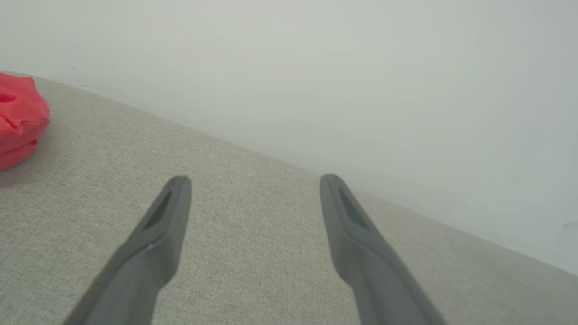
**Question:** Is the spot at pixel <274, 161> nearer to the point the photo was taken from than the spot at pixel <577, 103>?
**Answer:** Yes.

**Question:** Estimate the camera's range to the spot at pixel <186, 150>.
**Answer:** Approximately 39.0 cm.

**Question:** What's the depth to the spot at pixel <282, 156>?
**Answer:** Approximately 68.3 cm.

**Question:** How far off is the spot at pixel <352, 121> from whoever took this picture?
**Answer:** Approximately 64.4 cm.

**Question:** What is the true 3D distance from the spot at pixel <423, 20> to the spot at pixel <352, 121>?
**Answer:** Approximately 20.9 cm.

